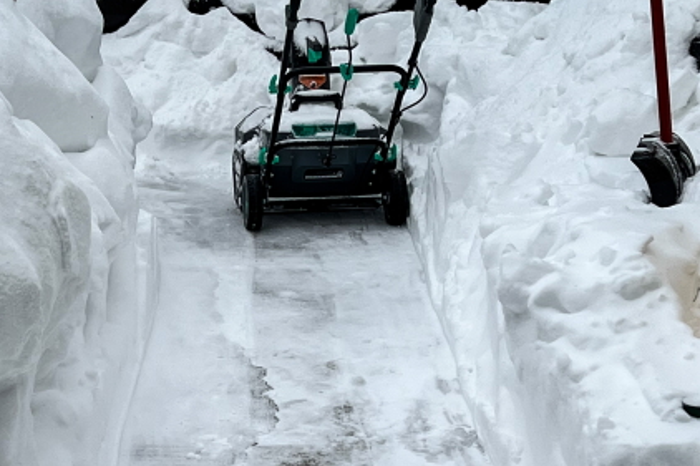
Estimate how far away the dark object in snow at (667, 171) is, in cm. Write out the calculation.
Opposite edges: (645, 135), (679, 203)
Physical size ≈ 24.2 cm
Apparent size = √((679 − 645)² + (203 − 135)²) = 76 px
Focal length ≈ 1410 px
Depth = focal length × physical size ÷ apparent size = 1410 × 24.2 ÷ 76 = 449.0 cm
